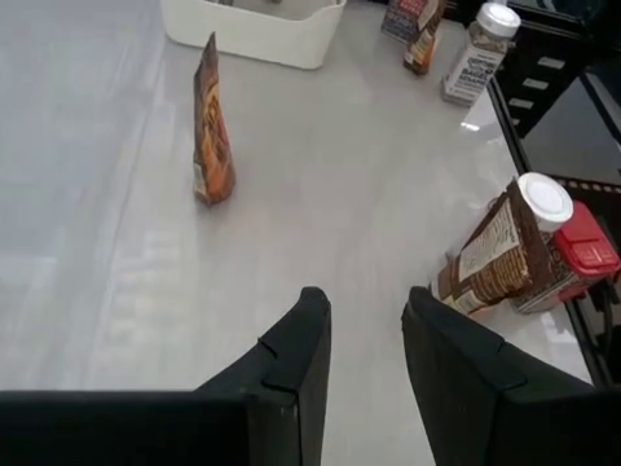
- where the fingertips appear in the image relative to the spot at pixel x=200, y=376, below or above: above
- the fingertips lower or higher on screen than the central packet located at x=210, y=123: lower
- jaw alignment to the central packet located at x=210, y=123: 0.093m to the left, 0.029m up
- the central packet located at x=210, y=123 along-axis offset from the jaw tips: 0.211m
